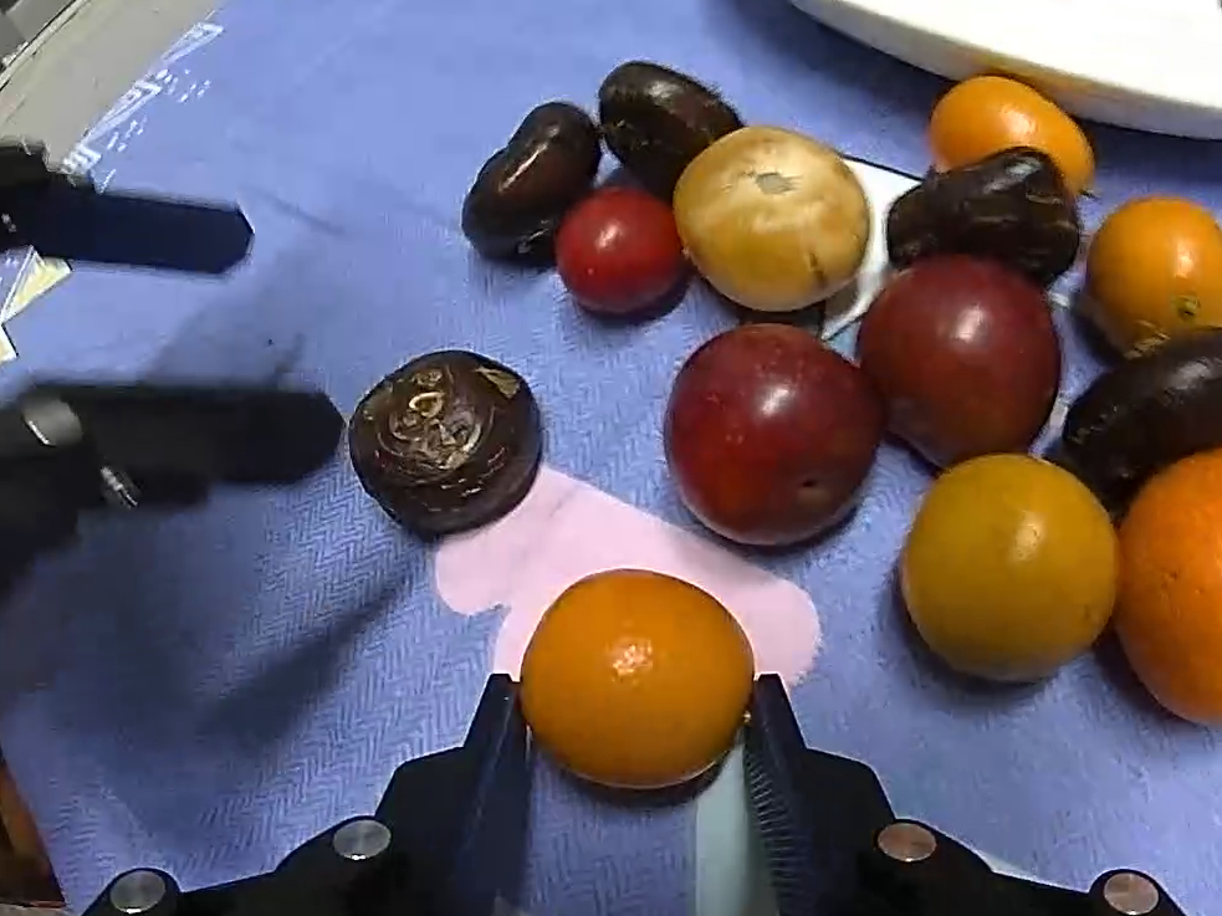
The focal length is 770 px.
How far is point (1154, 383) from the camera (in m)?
0.102
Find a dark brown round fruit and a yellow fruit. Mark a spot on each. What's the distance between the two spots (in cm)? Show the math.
Dark brown round fruit: at (773, 428), depth: about 12.1 cm
Yellow fruit: at (1008, 557), depth: about 10.3 cm
Difference in the image plane: about 3.8 cm
Depth difference = 12.1 - 10.3 = 1.8 cm
Total distance = sqrt(difference in the image plane^2 + depth difference^2) = sqrt(3.8^2 + 1.8^2) = 4.2 cm
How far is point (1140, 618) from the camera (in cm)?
10.0
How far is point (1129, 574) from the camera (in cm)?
10.3
